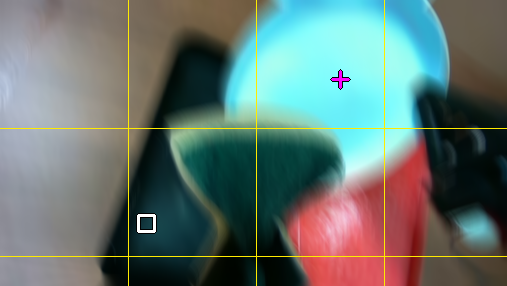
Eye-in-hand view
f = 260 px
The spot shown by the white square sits 285 mm from the camera.
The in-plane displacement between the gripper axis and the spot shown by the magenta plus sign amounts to 76 mm to the right and 24 mm up.
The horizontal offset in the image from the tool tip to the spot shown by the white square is 119 mm to the left.
